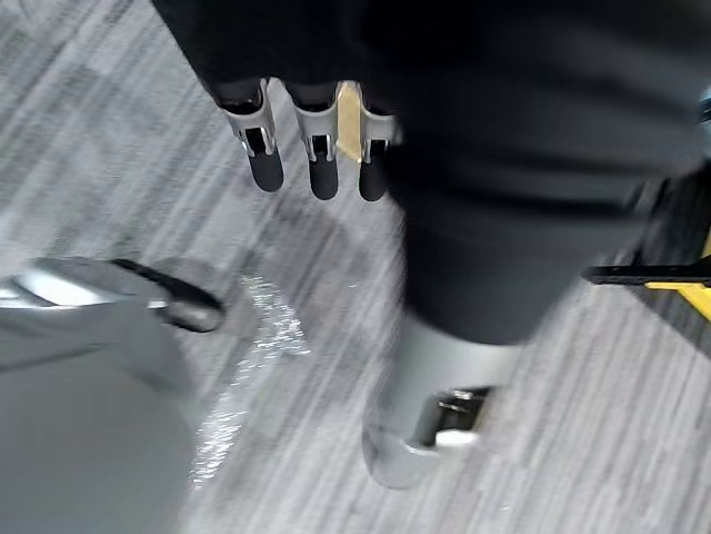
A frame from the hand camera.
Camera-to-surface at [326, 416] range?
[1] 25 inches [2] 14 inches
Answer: [1]
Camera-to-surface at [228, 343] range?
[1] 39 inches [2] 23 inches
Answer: [2]
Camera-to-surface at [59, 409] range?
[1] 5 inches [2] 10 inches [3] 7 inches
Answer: [3]
